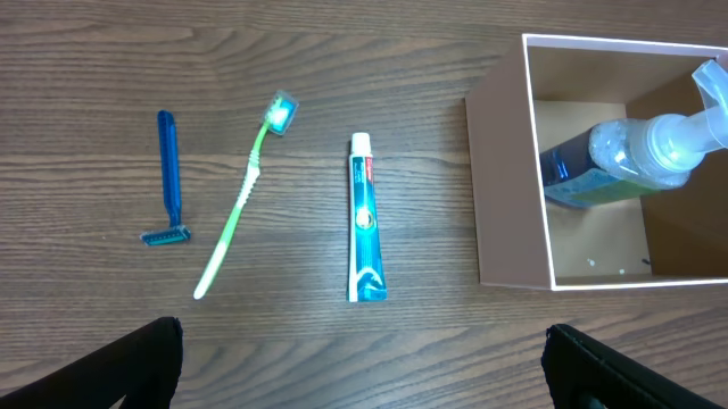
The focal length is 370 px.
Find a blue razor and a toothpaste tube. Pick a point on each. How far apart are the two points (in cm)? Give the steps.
Blue razor: at (178, 233), depth ~ 29.1 cm
Toothpaste tube: at (367, 285), depth ~ 30.9 cm
Gap in the image plane ~ 15.7 cm
Depth gap = 30.9 - 29.1 = 1.8 cm
Straight-line distance = sqrt(gap in the image plane**2 + depth gap**2) = sqrt(15.7**2 + 1.8**2) = 15.8 cm
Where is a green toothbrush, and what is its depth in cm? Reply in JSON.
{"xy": [284, 106], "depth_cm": 32.6}
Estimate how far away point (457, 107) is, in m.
0.364
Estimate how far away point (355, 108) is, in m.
0.347
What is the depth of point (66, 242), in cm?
29.0
